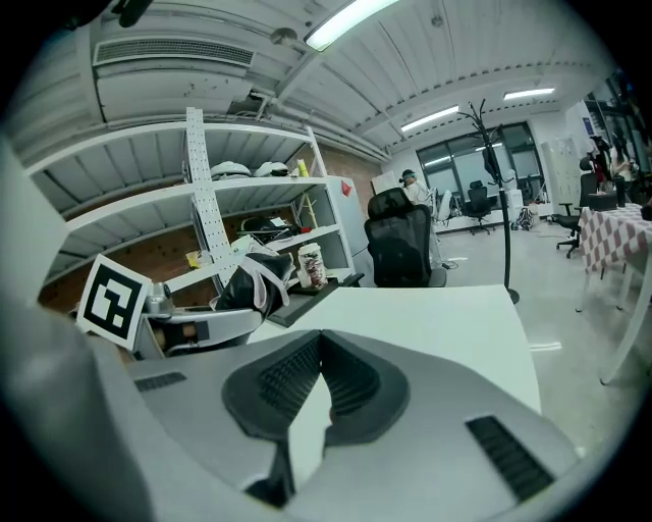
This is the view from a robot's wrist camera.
sensor-to-point at <362, 228> distance:
5.6 feet
the point at <444, 161> depth from viewpoint:
10.7 feet
the point at <428, 335> → the point at <376, 185> length:
12.6 feet
viewer distance to the point at <365, 125>:
8.2 feet
measured depth of the point at <256, 154>:
3.9 feet
closer: the point at <271, 197> or the point at <376, 185>:
the point at <271, 197>
the point at <256, 154>–the point at <362, 228> distance:
4.4 feet
the point at <428, 335> observed depth:
0.9 feet
